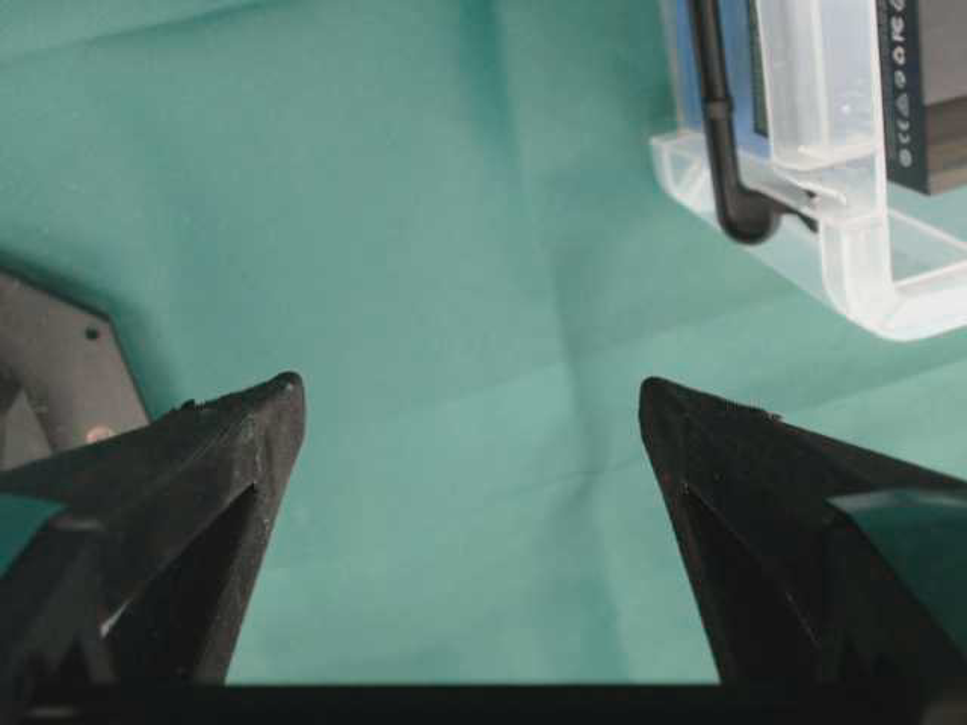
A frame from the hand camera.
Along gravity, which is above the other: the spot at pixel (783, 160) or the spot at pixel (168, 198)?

spot at pixel (783, 160)

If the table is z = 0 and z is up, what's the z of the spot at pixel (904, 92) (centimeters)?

10.8

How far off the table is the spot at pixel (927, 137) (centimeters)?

11.7

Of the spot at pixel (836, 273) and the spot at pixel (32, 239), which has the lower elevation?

spot at pixel (32, 239)

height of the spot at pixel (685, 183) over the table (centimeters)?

3.2

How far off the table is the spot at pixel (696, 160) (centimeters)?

4.5

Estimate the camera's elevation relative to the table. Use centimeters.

39.3

